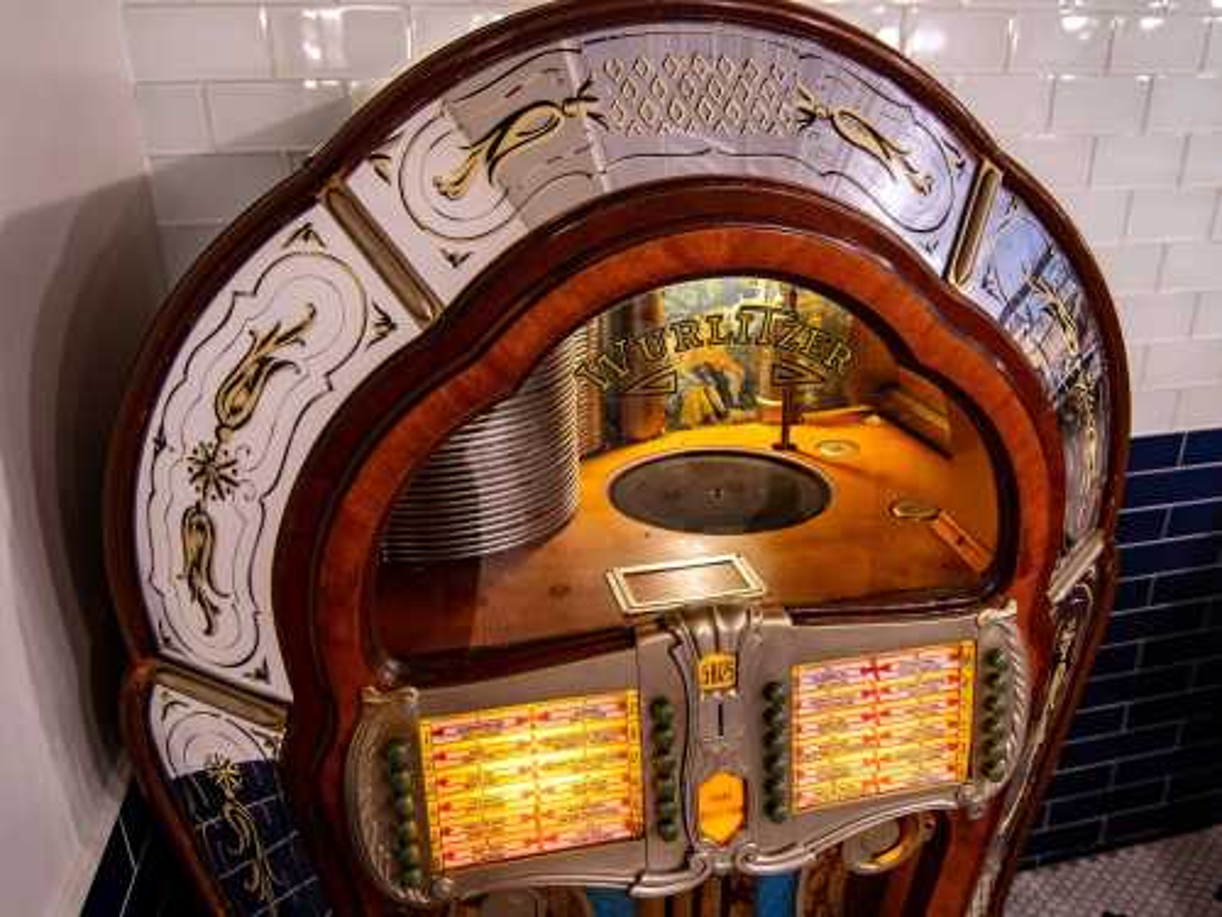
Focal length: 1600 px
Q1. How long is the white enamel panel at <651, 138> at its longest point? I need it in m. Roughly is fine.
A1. 0.5m

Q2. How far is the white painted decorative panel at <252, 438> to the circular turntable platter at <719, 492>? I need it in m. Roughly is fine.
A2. 0.5m

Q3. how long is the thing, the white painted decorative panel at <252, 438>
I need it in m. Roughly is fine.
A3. 0.4m

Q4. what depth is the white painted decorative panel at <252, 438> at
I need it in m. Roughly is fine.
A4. 1.3m

